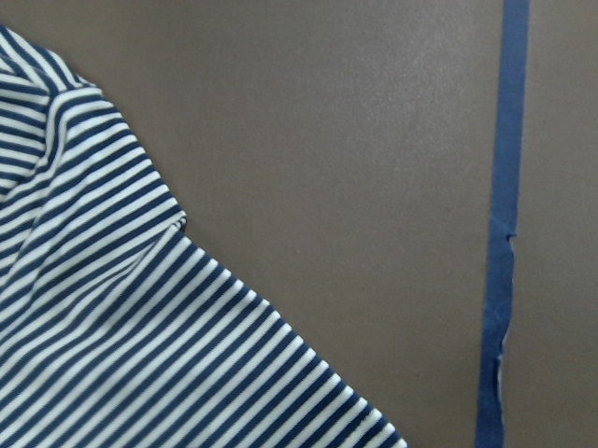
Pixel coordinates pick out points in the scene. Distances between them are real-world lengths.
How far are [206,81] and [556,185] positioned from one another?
14.4 centimetres

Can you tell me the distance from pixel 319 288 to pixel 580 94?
127 mm

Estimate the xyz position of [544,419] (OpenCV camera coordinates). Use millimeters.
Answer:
(87, 71, 154)

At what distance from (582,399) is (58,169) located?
20.9 cm

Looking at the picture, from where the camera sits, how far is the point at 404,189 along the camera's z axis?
167 millimetres

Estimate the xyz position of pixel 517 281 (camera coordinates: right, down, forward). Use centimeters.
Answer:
(8.1, 2.2, 16.1)

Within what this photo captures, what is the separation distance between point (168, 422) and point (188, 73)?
0.449 ft

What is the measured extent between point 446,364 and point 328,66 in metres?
0.124

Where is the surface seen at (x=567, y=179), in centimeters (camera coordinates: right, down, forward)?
(10.2, -1.6, 16.4)

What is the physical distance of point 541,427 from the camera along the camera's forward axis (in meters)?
0.154

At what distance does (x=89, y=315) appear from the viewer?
0.548ft

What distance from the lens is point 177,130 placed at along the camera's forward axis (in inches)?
6.92

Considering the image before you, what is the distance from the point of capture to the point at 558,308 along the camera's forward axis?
0.521 feet

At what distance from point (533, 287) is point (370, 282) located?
0.060m

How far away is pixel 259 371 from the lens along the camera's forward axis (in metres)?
0.160

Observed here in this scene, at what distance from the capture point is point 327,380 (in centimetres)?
15.9

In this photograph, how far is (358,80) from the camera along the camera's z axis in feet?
0.571

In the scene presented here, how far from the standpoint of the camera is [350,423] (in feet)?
0.513

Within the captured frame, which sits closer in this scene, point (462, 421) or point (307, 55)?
point (462, 421)
